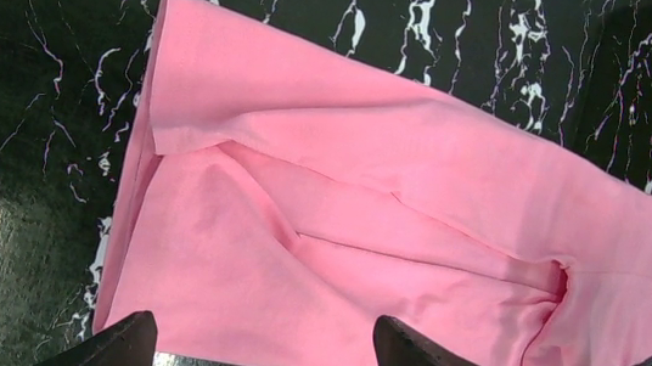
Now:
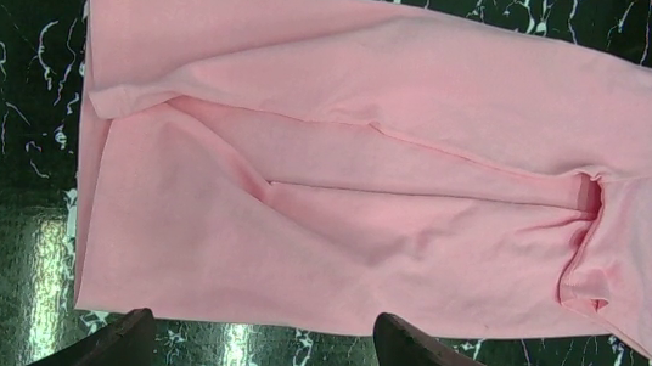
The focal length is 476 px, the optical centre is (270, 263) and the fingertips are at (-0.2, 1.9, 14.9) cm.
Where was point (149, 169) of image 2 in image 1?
[190, 208]
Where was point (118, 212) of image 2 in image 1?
[154, 245]
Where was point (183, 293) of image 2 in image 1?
[200, 332]
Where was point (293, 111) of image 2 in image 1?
[328, 170]
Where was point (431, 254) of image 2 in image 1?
[426, 318]
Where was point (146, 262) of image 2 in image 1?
[172, 297]
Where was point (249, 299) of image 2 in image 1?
[263, 344]
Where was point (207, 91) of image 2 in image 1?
[257, 141]
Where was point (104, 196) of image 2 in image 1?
[143, 228]
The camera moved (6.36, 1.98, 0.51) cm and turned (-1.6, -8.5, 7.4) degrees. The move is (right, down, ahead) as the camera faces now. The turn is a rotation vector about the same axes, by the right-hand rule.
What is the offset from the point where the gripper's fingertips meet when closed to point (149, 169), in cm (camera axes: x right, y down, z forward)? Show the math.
Same point in image 1: (190, 208)
Lens distortion: small
Corrected for the turn = (190, 208) rotated by (1.6, 8.5, -7.4) degrees = (254, 202)
Parallax in x = 254 - 149 = 105 px
Pixels from centre = 254 - 270 = -16 px
Depth = (focal length * move right - pixels from centre * move ahead) / parallax = (476 * 6.36 - (-16) * 0.51) / 105 = (3027.36 - (-8.16)) / 105 = 3035.52 / 105 = 28.9 cm
Right of the camera = (x - centre x) * depth / focal length = (149 - 270) * 28.9 / 476 = -7.3 cm
Down from the camera = (y - centre y) * depth / focal length = (169 - 263) * 28.9 / 476 = -5.7 cm
Offset = (right, down, depth) - fingertips = (-7.3, -5.7, 28.9) - (-0.2, 1.9, 14.9) = (-7.1, -7.6, 14.0) cm
Between the fingers? no
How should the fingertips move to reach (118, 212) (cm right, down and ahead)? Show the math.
Same point in image 1: (154, 245)
Lens distortion: small
Corrected for the turn = (154, 245) rotated by (1.6, 8.5, -7.4) degrees = (224, 243)
Parallax in x = 224 - 118 = 106 px
Pixels from centre = 224 - 270 = -46 px
Depth = (focal length * move right - pixels from centre * move ahead) / parallax = (476 * 6.36 - (-46) * 0.51) / 106 = (3027.36 - (-23.46)) / 106 = 3050.82 / 106 = 28.8 cm
Right of the camera = (x - centre x) * depth / focal length = (118 - 270) * 28.8 / 476 = -9.2 cm
Down from the camera = (y - centre y) * depth / focal length = (212 - 263) * 28.8 / 476 = -3.1 cm
Offset = (right, down, depth) - fingertips = (-9.2, -3.1, 28.8) - (-0.2, 1.9, 14.9) = (-9.0, -5.0, 13.9) cm
Between the fingers? no
